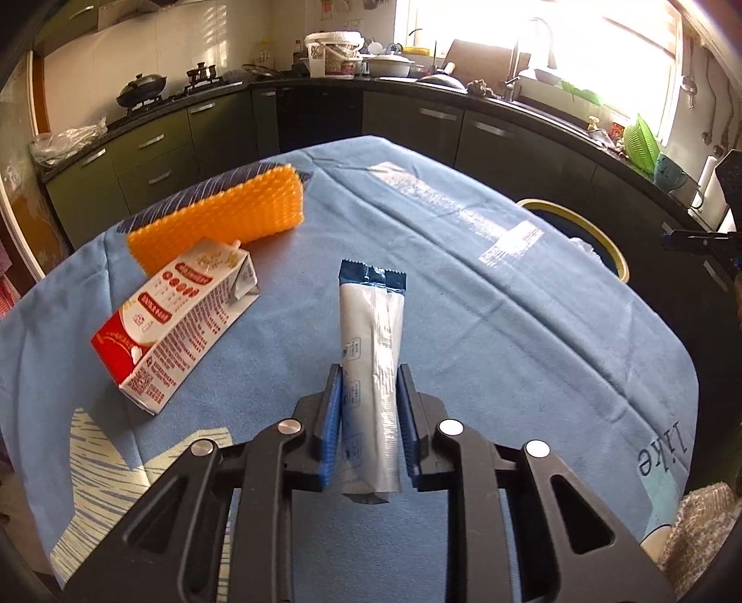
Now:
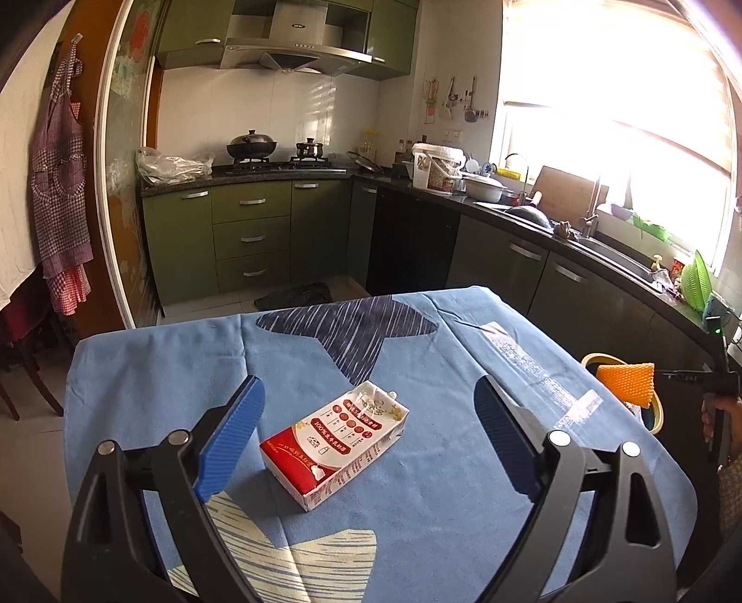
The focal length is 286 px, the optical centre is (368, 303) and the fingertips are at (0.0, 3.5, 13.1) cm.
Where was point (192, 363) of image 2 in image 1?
[66, 299]
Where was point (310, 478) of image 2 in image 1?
[128, 363]
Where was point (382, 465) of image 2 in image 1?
[235, 336]
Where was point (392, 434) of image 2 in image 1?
[234, 290]
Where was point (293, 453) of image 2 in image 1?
[117, 339]
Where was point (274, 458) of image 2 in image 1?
[100, 351]
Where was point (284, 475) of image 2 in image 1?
[107, 368]
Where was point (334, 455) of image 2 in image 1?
[156, 328]
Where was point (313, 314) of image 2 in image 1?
[171, 201]
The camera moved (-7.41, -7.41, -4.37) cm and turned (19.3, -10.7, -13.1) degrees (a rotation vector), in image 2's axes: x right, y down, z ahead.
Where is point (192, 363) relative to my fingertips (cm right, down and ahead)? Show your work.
Same point in image 1: (66, 299)
Lens distortion: too large to triangulate
Depth by eye ≈ 26.3 cm
Right of the camera ≈ -19.2 cm
Down from the camera ≈ 6.5 cm
From the fingertips = (right, down, depth) - fingertips = (-19.2, 6.5, 26.3) - (0.0, 3.5, 13.1) = (-19.2, 3.0, 13.2) cm
Between the fingers? no
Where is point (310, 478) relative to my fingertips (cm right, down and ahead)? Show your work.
Same point in image 1: (128, 363)
Lens distortion: too large to triangulate
Depth by eye ≈ 16.1 cm
Right of the camera ≈ -3.8 cm
Down from the camera ≈ 11.6 cm
From the fingertips = (right, down, depth) - fingertips = (-3.8, 11.6, 16.1) - (0.0, 3.5, 13.1) = (-3.8, 8.1, 3.0) cm
Between the fingers? no
